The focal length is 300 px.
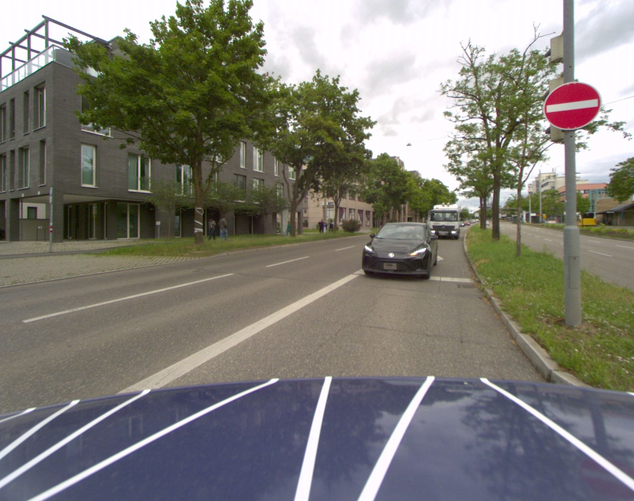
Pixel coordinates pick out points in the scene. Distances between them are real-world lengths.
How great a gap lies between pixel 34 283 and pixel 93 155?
49.3 ft

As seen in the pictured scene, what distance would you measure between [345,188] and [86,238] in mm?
20915

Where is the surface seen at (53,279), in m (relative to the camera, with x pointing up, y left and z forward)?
(-0.75, 7.02, 8.50)

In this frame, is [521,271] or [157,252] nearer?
[521,271]

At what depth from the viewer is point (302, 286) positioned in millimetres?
7736

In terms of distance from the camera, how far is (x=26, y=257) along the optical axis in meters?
13.2

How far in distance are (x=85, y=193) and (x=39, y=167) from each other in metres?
2.86

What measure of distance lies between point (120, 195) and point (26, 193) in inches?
204

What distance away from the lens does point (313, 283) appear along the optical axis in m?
8.15

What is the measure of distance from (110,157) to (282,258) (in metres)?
15.3

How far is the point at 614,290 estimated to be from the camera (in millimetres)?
7397

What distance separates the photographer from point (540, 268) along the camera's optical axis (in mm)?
9114

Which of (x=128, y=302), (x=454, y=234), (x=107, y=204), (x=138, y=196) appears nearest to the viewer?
(x=128, y=302)

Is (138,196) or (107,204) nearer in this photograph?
(138,196)

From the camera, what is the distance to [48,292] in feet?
23.3

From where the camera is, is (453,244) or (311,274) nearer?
(311,274)

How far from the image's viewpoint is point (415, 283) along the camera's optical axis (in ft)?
28.2

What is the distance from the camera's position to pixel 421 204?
63987mm

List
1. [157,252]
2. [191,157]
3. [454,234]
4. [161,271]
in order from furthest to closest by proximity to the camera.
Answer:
[454,234] > [157,252] > [191,157] > [161,271]

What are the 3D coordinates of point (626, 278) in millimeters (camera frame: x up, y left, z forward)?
(-844, -9397, 8855)

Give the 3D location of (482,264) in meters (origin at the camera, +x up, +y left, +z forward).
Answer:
(-0.46, -5.52, 9.87)

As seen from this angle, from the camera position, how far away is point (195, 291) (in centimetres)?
720

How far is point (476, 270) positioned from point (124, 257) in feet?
44.1
